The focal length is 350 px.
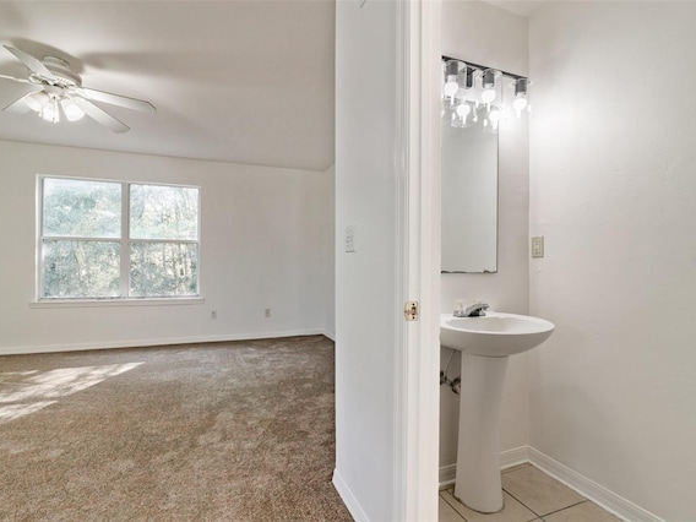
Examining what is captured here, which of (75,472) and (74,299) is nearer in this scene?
(75,472)

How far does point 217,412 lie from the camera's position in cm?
239

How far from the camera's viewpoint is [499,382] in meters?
1.47

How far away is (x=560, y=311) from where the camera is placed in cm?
174

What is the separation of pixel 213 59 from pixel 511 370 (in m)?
2.68

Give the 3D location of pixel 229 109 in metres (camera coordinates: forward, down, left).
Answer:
(3.08, -1.36, 1.06)

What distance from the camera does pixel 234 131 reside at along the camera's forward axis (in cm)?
360

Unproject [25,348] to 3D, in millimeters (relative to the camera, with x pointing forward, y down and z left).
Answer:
(3918, 1003, 3700)

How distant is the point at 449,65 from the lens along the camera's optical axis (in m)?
1.63

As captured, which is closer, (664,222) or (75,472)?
(664,222)

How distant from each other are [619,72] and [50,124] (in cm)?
457

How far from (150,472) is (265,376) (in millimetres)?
1489

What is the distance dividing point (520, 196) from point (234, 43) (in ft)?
6.41

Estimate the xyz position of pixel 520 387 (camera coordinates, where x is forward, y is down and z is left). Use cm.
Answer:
(185, 67, -91)

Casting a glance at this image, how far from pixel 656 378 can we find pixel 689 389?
102 millimetres

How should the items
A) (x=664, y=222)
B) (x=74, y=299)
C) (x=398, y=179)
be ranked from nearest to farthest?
(x=398, y=179) → (x=664, y=222) → (x=74, y=299)

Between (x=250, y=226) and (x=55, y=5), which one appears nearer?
(x=55, y=5)

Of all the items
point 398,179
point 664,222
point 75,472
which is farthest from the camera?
point 75,472

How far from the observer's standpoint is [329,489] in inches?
61.5

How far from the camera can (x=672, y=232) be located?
4.36 feet

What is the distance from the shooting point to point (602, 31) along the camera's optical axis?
5.11 feet

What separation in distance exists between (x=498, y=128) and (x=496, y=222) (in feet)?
1.61

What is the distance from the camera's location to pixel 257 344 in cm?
442
